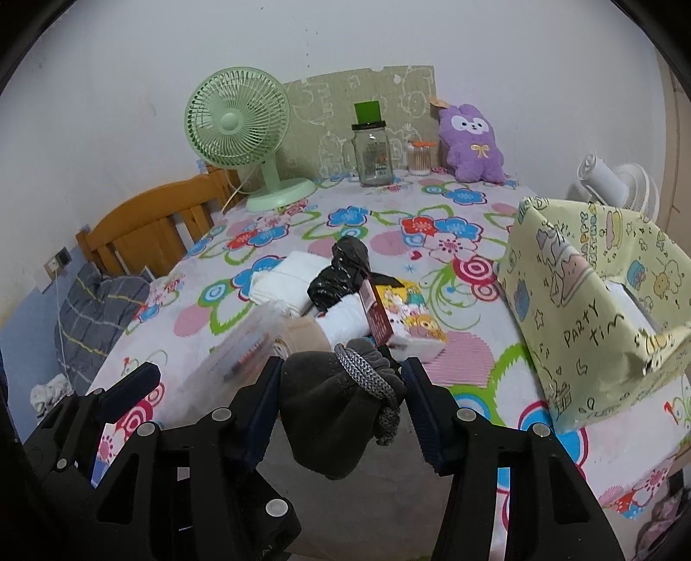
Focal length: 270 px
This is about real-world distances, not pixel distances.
Going straight from point 500,173 to point 438,442 covers fifty-nine centimetres.
Point 438,442 lies at roughly seven centimetres from the camera.
Comparing point 500,173 and point 442,380, the more distant object is point 500,173.
Relative to the camera, point 277,333 sits at a depth of nineteen centimetres.
The offset in depth of point 254,92 relative to point 286,385 is twenty-four centimetres.
The estimated distance from point 501,385 to point 442,380 is five centimetres.
Point 501,385 has a depth from the camera of sixteen centimetres.
